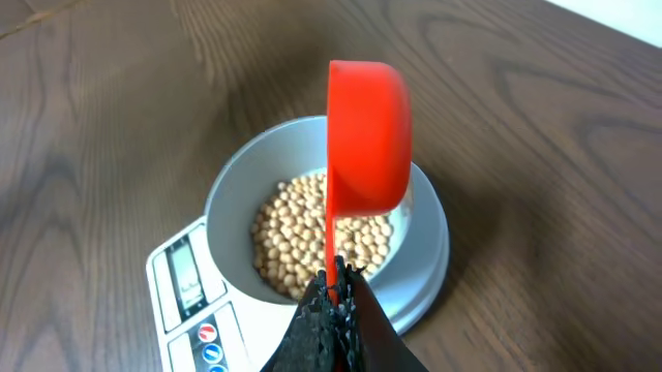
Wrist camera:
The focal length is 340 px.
[request] ok so point (183, 71) and point (477, 40), which one is further away from the camera in this shot
[reply] point (183, 71)
[request] Which object, point (602, 295) or point (601, 134), has more distance to the camera?
[reply] point (601, 134)
[request] In terms of distance from the camera, does point (71, 50) exceed point (119, 189)?
[reply] yes
